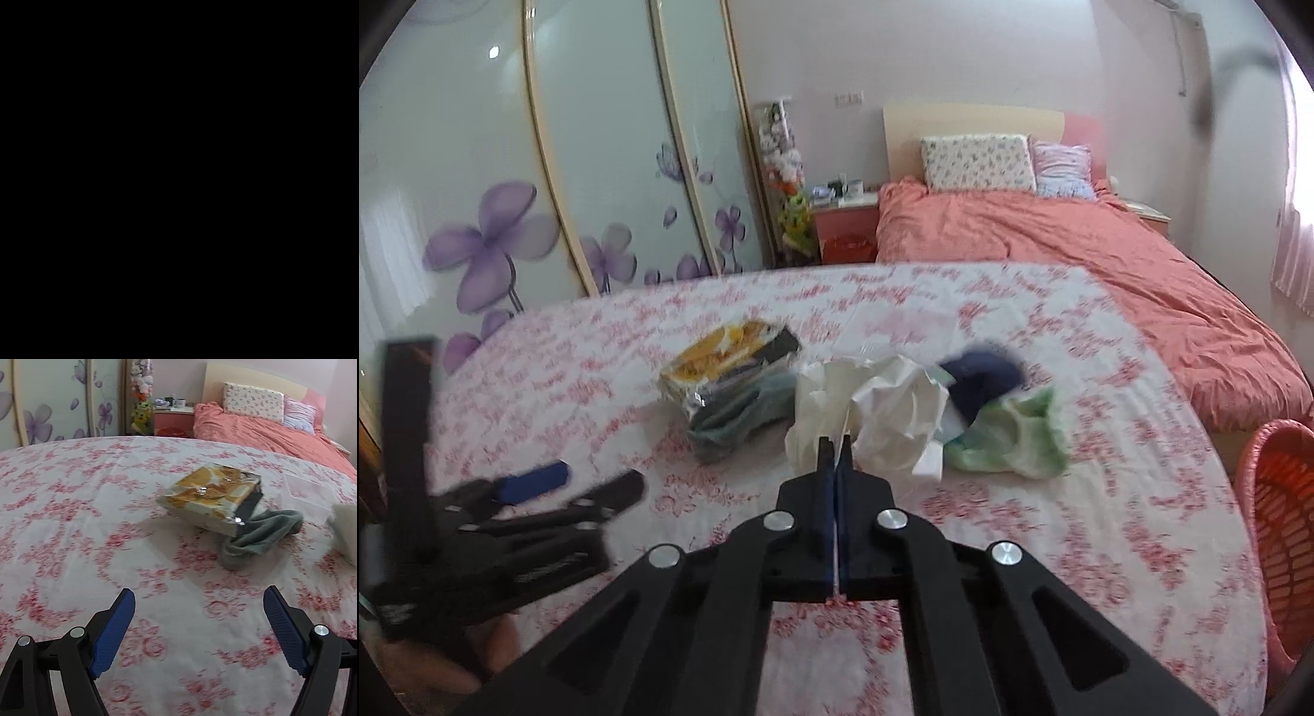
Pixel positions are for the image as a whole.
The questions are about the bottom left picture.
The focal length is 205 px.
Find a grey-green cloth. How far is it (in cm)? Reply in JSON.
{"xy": [259, 539], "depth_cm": 17.9}
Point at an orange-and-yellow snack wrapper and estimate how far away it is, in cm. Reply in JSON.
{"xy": [213, 494], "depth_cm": 21.3}
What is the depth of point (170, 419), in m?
1.770
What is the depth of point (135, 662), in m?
0.119
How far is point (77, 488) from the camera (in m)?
0.245
